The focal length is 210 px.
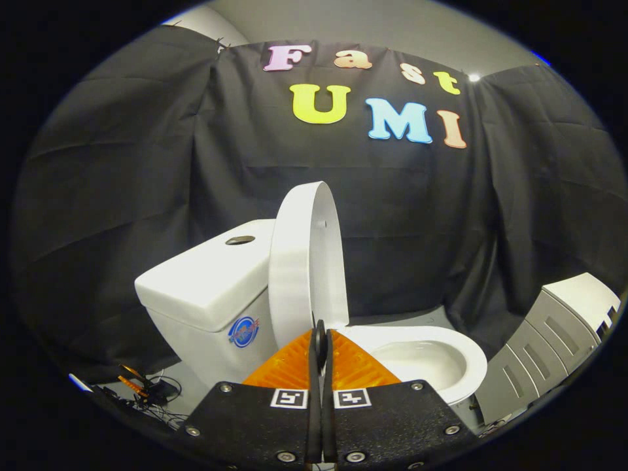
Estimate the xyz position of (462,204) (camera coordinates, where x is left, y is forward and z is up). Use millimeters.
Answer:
(-830, 992, 213)

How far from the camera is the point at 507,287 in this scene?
752 mm

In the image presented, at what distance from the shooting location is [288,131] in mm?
918

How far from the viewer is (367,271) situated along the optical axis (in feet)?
3.416

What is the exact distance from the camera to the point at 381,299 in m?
1.093

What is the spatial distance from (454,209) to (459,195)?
0.099m

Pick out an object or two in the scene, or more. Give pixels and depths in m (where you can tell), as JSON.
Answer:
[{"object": "floor", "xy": [404, 318], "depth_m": 1.091}, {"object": "lid", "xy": [305, 261]}, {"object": "round flush button", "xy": [241, 240]}, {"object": "open bowl", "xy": [421, 360]}, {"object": "seat", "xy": [464, 360]}, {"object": "round blue sticker", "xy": [244, 331]}]

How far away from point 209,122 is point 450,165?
50.89 inches

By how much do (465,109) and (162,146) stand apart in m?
1.732

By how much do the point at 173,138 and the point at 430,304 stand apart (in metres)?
1.746

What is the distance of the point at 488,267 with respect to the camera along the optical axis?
0.887 m

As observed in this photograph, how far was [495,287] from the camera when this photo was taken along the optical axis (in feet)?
2.707

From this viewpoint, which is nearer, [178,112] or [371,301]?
[178,112]

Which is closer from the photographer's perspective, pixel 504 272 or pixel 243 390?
pixel 243 390

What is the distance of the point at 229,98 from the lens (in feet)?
2.674

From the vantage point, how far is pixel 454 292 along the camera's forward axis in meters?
1.072

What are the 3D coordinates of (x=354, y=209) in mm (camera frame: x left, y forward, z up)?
(-187, 984, 140)
